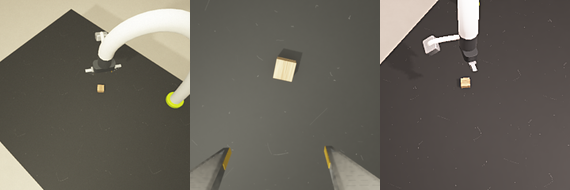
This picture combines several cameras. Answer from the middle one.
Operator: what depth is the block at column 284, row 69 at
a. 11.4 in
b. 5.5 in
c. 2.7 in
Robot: a.
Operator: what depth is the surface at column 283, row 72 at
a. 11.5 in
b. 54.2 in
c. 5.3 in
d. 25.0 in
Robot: a.
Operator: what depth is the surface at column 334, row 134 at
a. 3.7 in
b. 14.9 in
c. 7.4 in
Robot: b.
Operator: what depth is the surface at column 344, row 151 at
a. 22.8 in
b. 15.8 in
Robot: b.
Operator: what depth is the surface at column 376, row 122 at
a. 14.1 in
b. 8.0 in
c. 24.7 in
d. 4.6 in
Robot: a.
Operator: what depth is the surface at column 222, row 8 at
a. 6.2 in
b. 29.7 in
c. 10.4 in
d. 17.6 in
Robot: c.
